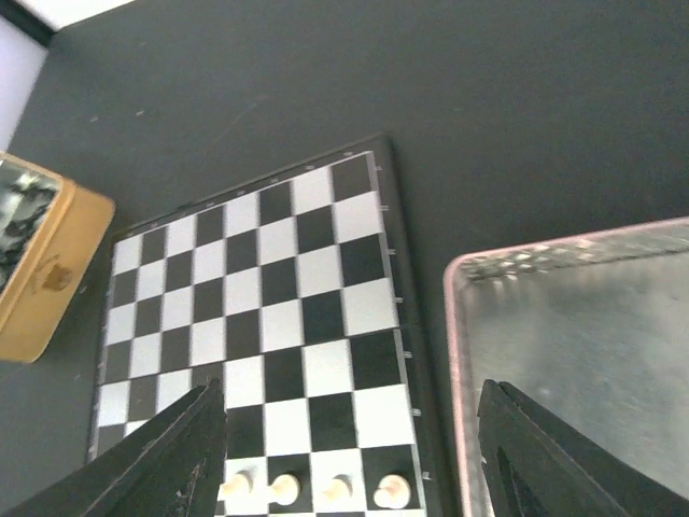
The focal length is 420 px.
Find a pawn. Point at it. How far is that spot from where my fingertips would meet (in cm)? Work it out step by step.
Where the fingertips would meet: at (352, 406), depth ~ 9.6 cm
Pawn: at (393, 494), depth ~ 21.4 cm
Ahead = object depth - fingertip depth = 21.4 - 9.6 = 11.8 cm
Right of the fingertips ~ 2.5 cm
Down from the fingertips ~ 8.7 cm
Total distance = sqrt(ahead**2 + right**2 + down**2) = sqrt(11.8**2 + 2.5**2 + 8.7**2) = 14.9 cm
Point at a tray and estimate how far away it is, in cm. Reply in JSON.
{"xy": [577, 320], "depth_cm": 22.3}
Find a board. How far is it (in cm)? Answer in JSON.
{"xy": [271, 288], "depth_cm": 29.8}
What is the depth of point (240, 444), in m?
0.270
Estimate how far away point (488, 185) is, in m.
0.270
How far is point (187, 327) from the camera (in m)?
0.320
